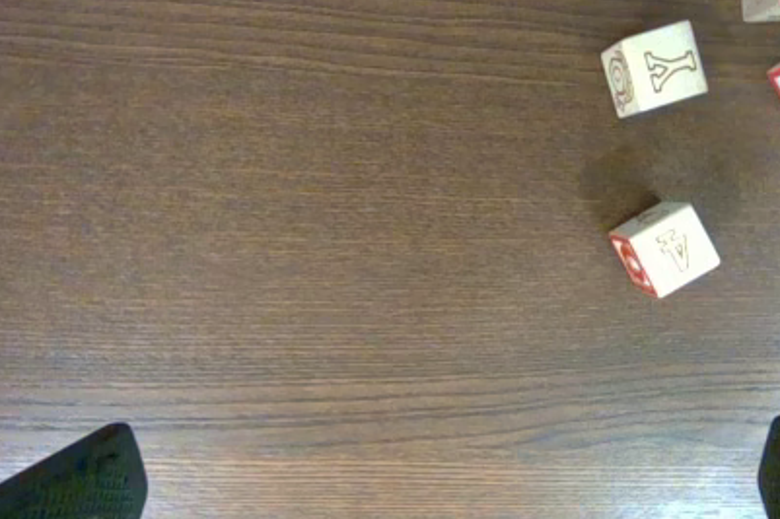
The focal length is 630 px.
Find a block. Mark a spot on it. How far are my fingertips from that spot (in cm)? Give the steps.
Where the fingertips would meet: pixel (450, 456), depth ≈ 9.5 cm
Block: pixel (660, 242), depth ≈ 26.3 cm
Ahead = object depth − fingertip depth = 26.3 − 9.5 = 16.8 cm
Right of the fingertips ≈ 8.6 cm
Down from the fingertips ≈ -3.0 cm
Total distance = √(ahead² + right² + down²) = √(16.8² + 8.6² + (-3.0)²) = 19.1 cm
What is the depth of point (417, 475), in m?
0.294
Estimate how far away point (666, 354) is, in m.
0.298
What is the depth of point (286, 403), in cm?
28.8
